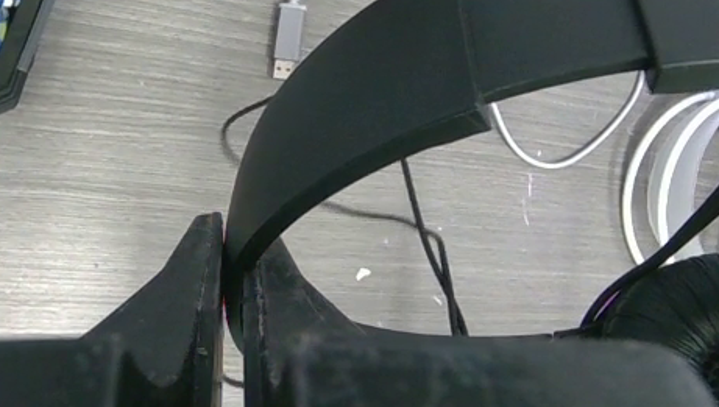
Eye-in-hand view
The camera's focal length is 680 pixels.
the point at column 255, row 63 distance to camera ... 41.0cm.
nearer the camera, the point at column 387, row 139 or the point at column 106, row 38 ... The point at column 387, row 139.
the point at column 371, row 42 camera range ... 8.8cm.
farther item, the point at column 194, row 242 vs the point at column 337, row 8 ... The point at column 337, row 8.
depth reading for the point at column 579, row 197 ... 55.8cm.
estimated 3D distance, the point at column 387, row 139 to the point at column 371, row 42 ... 1.5cm.
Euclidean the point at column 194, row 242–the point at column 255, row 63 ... 30.5cm.
